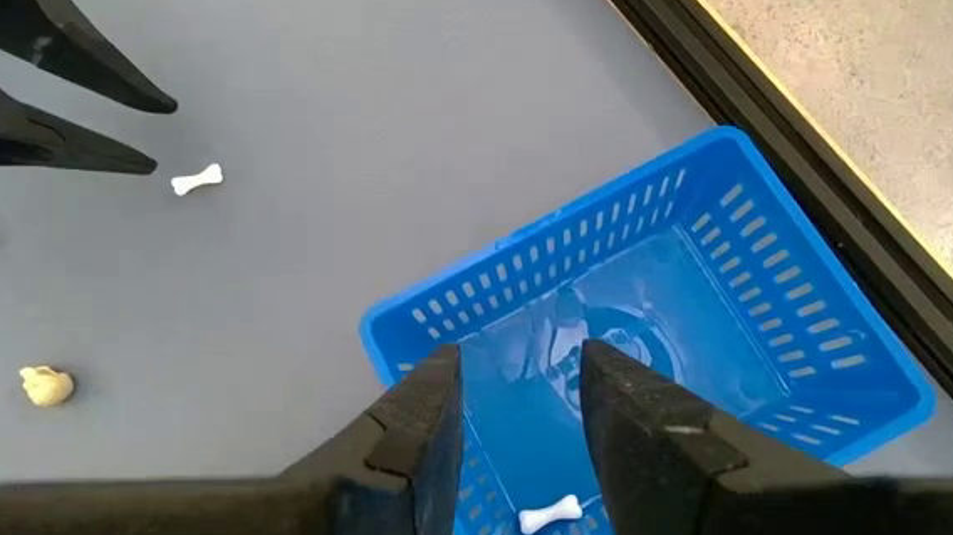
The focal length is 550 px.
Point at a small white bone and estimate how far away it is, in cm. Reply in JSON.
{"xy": [566, 510], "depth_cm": 21.2}
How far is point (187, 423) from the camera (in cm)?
24.3
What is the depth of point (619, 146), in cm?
25.1
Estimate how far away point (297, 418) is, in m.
0.24
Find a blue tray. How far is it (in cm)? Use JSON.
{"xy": [682, 267], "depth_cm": 23.3}
